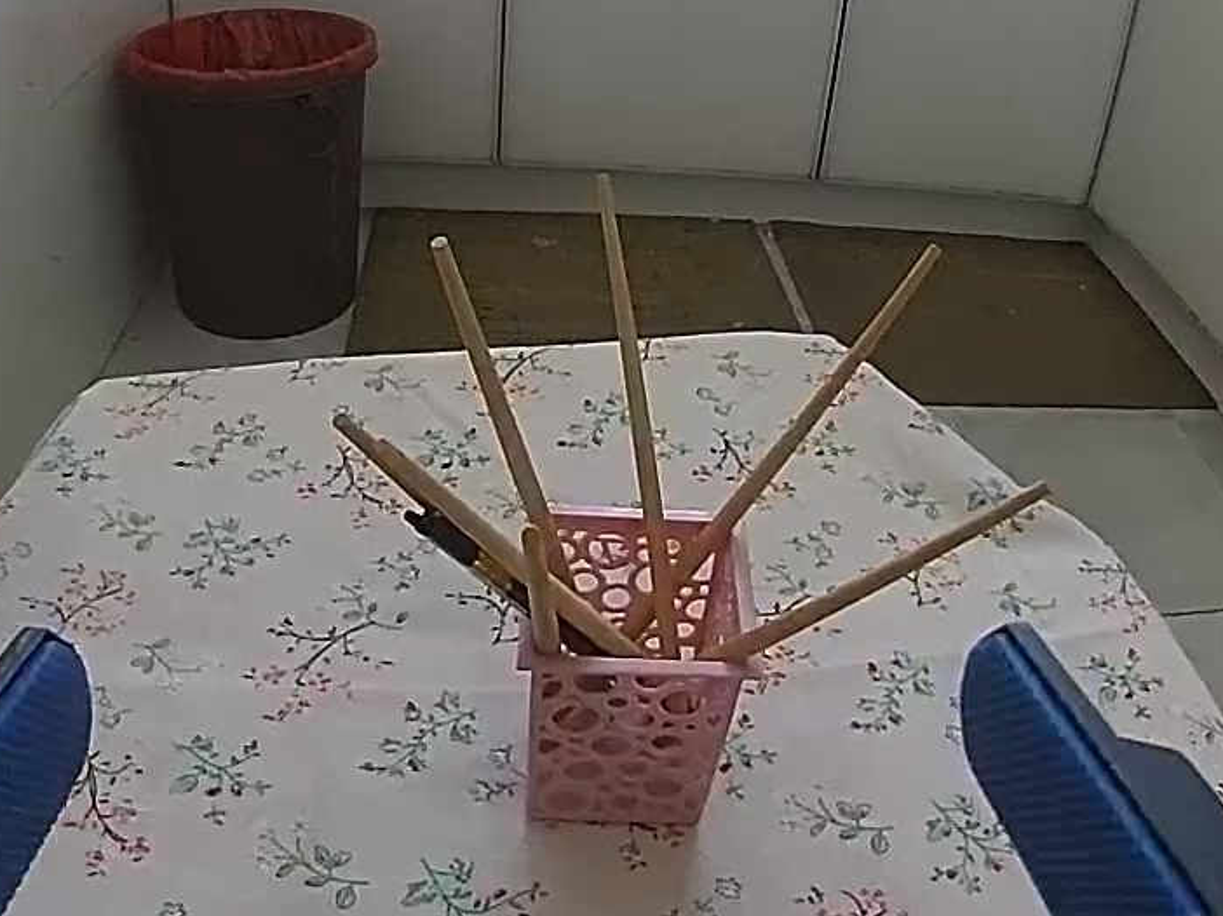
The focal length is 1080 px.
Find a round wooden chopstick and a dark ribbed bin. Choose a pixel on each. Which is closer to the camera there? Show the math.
Round wooden chopstick: at (837, 599), depth ≈ 29.4 cm
Dark ribbed bin: at (255, 96), depth ≈ 95.3 cm
Compare the depths: 29.4 < 95.3
Answer: round wooden chopstick
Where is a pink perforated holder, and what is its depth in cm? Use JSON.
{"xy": [622, 732], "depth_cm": 34.1}
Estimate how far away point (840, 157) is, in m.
1.312
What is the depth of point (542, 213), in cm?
136.5
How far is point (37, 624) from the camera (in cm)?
44.5
